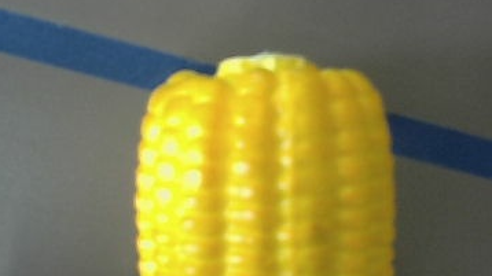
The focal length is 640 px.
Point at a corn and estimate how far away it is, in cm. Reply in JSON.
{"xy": [268, 257], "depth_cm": 11.4}
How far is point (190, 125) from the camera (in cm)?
11.6
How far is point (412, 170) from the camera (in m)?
0.16
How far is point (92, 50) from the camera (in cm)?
15.0
